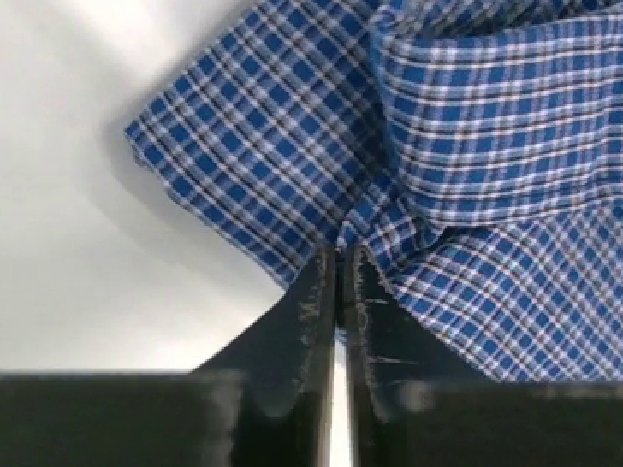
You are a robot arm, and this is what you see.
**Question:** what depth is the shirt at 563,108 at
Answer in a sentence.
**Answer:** The shirt at 563,108 is at a depth of 16.0 cm.

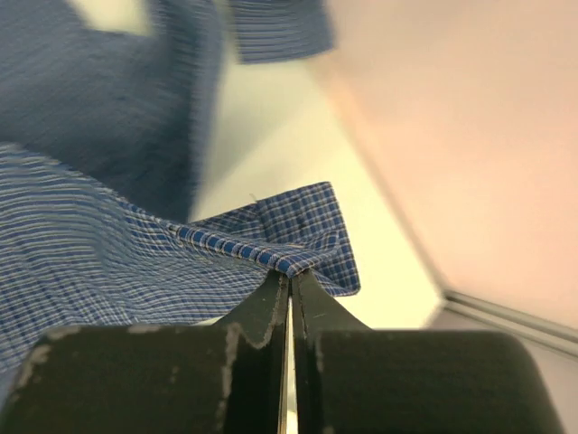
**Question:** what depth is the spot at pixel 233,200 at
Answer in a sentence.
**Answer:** The spot at pixel 233,200 is at a depth of 39.8 cm.

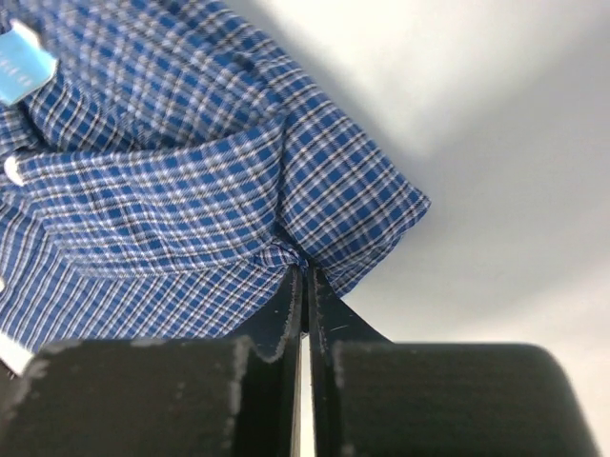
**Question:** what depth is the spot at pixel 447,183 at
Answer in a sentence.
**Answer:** The spot at pixel 447,183 is at a depth of 13.7 cm.

